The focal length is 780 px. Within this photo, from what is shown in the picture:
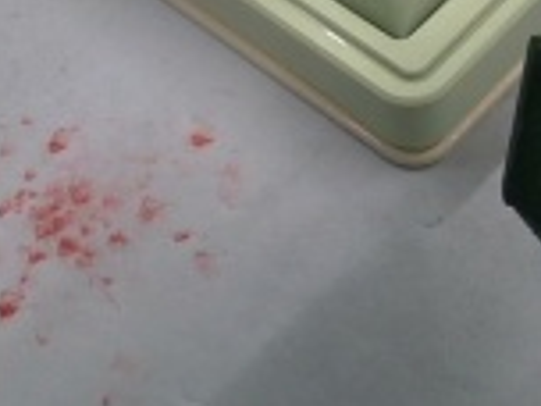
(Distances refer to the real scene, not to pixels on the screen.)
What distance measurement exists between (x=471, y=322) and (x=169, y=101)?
0.07 meters

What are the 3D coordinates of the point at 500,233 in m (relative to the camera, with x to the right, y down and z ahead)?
(0.038, 0.005, 0.135)

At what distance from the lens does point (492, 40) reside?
12.8 cm

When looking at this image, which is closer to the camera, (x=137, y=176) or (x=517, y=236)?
(x=517, y=236)

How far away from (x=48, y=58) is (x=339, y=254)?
0.273 feet

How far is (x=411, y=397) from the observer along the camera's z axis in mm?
127

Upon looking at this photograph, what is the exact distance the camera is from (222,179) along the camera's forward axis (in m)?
0.15

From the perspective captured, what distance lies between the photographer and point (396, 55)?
12.8 cm

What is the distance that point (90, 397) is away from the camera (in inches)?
5.40

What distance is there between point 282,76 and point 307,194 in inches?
0.98

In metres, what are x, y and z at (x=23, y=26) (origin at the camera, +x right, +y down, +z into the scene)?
(-0.060, -0.043, 0.179)

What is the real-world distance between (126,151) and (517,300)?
0.08 m

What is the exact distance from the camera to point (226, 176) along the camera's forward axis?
0.15 metres

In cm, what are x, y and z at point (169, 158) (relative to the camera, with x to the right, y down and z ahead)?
(-2.1, -0.9, 15.5)

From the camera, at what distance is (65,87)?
0.553 feet

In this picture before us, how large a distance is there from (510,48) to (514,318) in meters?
0.04

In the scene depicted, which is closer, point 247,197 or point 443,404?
point 443,404

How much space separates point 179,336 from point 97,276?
0.02 metres

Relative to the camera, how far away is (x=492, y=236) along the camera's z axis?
0.443ft

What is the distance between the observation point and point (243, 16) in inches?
5.74
